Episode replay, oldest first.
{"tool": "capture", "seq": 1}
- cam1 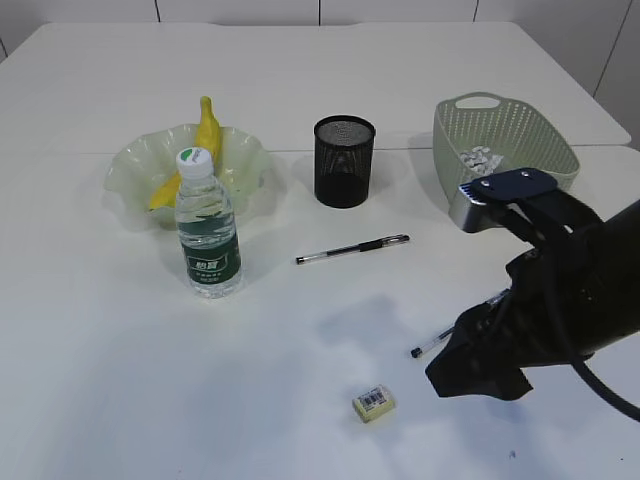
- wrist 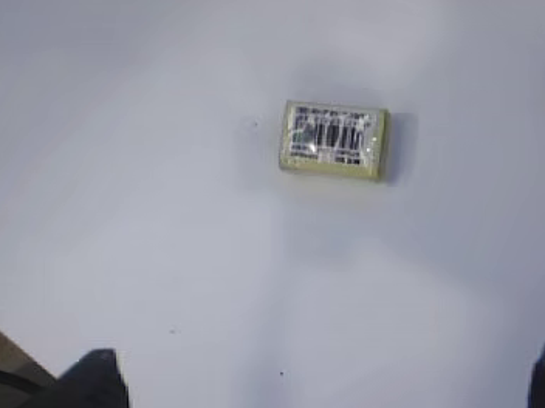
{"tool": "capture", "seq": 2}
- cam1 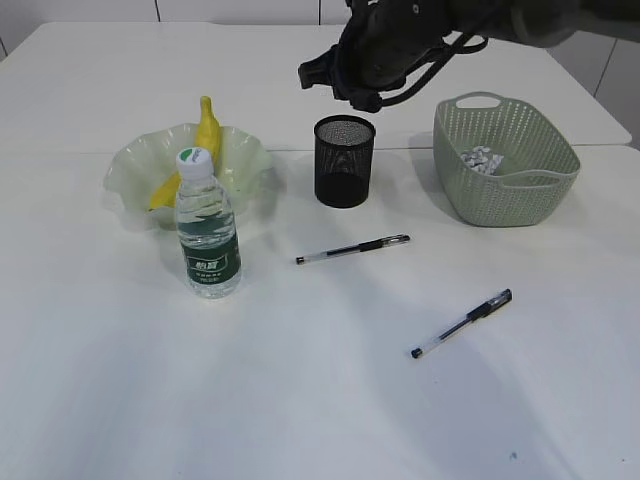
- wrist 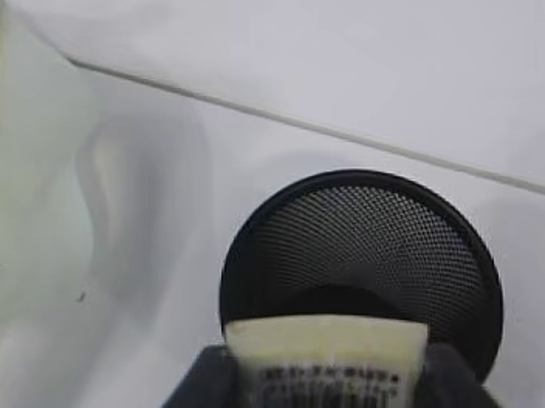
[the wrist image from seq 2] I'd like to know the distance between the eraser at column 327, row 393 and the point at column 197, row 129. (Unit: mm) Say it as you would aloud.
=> Two hundred sixty-seven millimetres
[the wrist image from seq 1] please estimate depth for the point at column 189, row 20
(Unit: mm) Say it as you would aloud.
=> Two hundred sixty-one millimetres
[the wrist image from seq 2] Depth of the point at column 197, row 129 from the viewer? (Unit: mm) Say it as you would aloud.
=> Three hundred sixty-nine millimetres
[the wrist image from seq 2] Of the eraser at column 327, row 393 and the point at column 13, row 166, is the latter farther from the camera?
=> Yep
